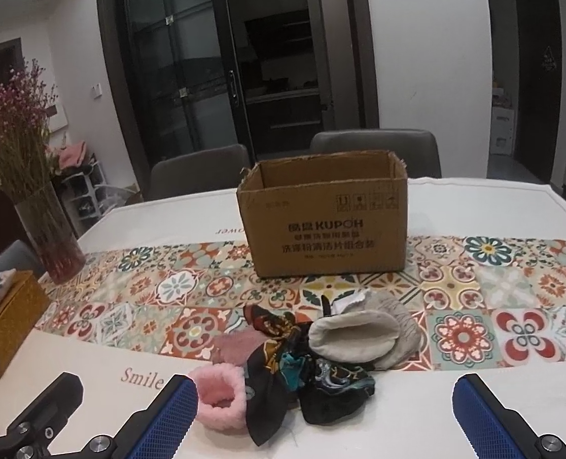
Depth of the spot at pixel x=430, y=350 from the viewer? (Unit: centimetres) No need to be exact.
It's 31 centimetres away.
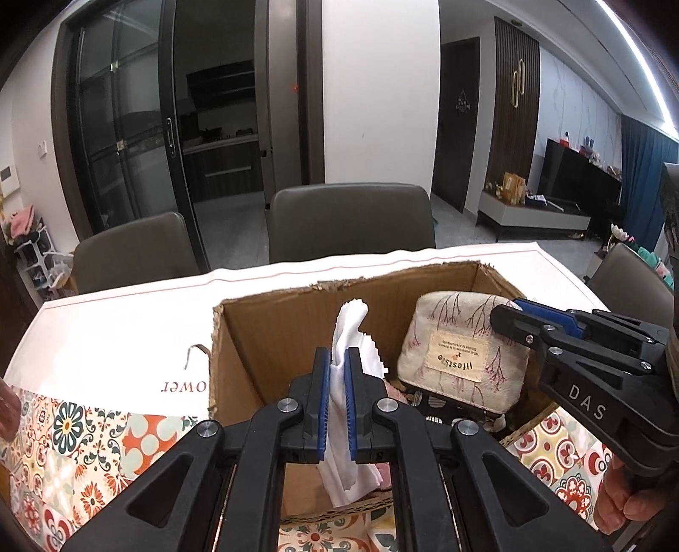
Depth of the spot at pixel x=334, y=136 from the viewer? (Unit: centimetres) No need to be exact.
It's 107 centimetres away.
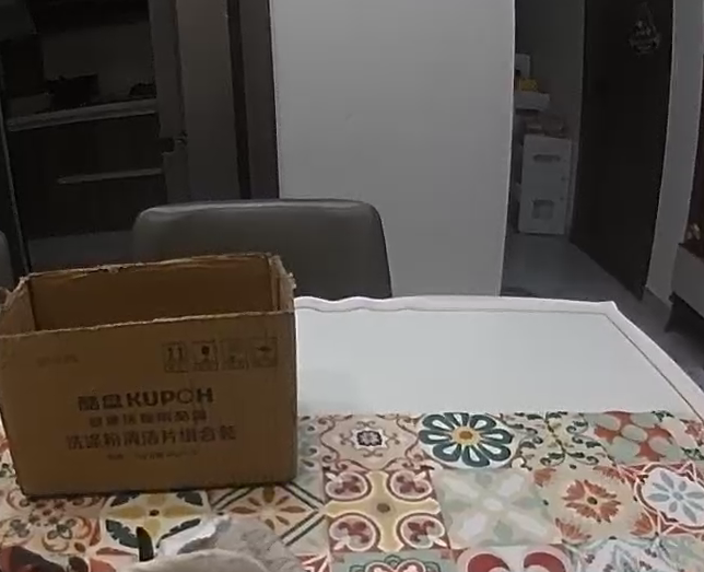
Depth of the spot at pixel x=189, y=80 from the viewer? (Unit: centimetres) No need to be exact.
It's 178 centimetres away.
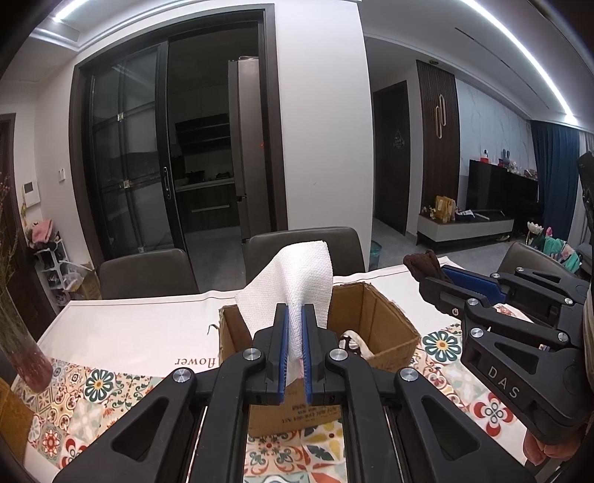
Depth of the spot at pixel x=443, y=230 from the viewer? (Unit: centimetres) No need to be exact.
It's 208 centimetres away.
